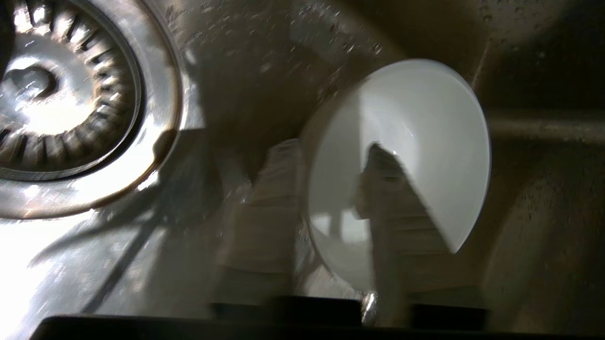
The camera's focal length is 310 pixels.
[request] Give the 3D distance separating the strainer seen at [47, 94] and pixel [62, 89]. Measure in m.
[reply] 0.005 m
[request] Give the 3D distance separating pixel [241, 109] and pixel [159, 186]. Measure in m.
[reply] 0.055 m
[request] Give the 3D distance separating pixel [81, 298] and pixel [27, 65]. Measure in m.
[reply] 0.103 m
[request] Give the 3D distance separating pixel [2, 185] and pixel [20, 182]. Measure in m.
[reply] 0.005 m
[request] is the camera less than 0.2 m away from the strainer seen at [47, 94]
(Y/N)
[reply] Y
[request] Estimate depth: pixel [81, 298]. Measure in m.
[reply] 0.140 m
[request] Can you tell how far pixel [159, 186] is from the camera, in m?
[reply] 0.146 m
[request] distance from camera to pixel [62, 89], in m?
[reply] 0.120 m
